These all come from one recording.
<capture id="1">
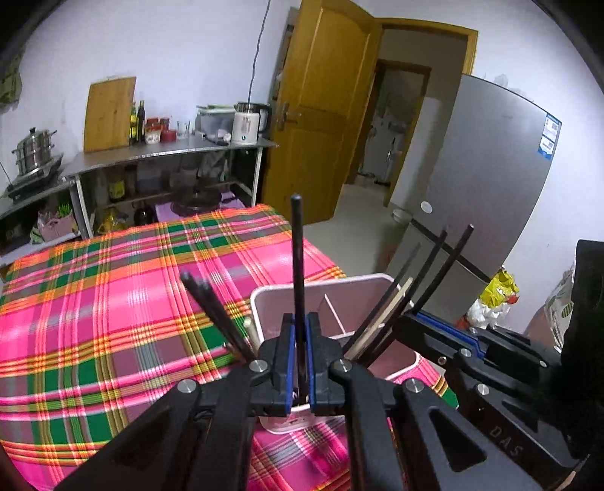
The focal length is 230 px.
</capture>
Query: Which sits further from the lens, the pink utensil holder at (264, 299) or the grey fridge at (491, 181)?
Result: grey fridge
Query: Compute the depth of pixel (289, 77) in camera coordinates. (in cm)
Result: 106.2
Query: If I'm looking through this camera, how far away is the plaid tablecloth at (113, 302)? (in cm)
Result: 26.8
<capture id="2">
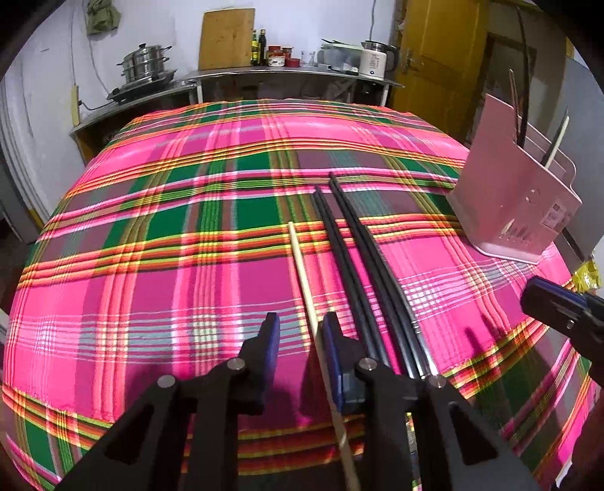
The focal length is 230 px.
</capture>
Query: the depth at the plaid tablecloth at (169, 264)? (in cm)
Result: 14.5
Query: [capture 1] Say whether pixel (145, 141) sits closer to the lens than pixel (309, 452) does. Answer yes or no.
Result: no
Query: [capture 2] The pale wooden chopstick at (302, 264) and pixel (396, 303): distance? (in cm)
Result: 6.6
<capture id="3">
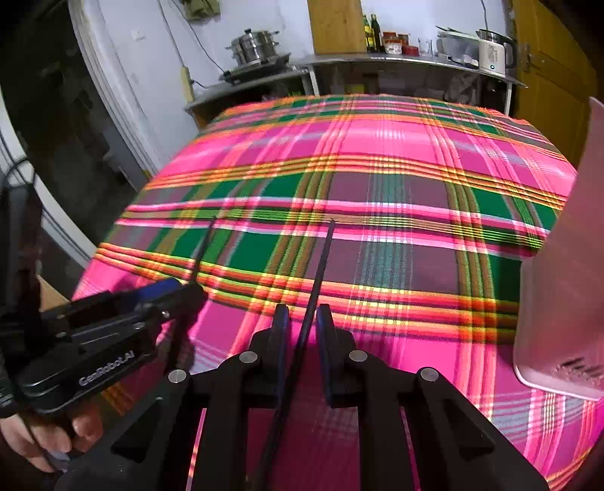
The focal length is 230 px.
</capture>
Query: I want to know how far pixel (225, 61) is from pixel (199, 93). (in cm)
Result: 34.6
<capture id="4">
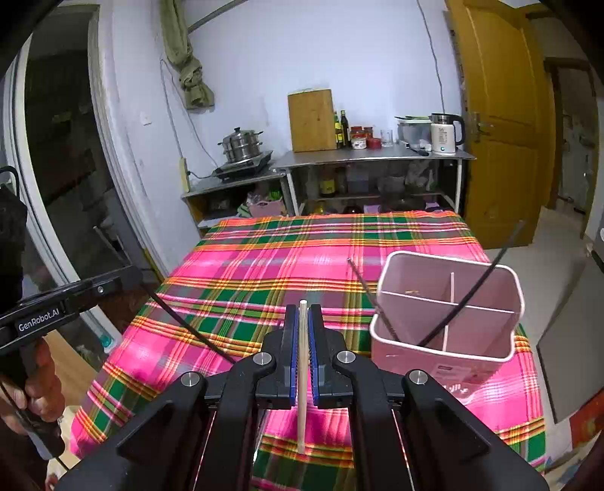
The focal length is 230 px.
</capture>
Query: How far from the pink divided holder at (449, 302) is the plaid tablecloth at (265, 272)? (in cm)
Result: 35.9
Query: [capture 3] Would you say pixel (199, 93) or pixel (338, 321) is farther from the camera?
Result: pixel (199, 93)
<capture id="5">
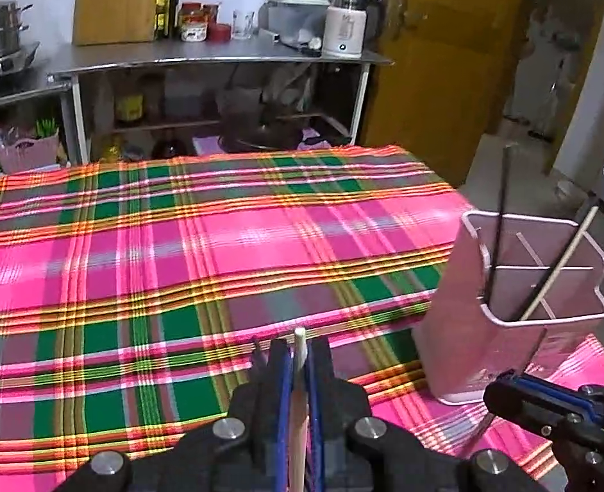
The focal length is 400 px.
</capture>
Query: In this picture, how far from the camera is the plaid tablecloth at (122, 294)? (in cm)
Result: 36.0
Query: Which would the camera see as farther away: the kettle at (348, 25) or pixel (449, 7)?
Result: pixel (449, 7)
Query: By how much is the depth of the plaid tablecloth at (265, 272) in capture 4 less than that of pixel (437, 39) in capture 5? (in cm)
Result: 98.8
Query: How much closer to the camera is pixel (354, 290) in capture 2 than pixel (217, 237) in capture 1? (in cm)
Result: 32.5
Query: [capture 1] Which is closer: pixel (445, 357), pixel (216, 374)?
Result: pixel (445, 357)
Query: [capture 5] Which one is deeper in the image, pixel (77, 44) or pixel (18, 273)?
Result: pixel (77, 44)
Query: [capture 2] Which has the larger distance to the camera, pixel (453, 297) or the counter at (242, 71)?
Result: counter at (242, 71)
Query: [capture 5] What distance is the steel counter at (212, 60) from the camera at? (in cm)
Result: 108.6
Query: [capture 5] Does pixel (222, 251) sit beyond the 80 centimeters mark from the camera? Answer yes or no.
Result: no
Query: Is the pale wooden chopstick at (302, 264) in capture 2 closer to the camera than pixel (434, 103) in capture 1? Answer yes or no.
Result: yes
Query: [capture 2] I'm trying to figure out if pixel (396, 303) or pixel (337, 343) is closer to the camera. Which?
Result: pixel (337, 343)
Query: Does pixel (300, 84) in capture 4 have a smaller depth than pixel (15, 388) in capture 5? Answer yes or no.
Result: no
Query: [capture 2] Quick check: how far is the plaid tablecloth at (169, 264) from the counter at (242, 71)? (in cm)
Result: 115.0
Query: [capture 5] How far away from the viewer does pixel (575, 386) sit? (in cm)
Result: 33.0
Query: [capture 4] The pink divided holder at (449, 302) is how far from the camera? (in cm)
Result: 18.2
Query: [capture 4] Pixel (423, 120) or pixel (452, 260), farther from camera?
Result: pixel (423, 120)
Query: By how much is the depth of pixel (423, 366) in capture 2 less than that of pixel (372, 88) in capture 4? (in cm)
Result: 110.7
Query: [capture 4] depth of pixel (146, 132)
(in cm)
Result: 102.1
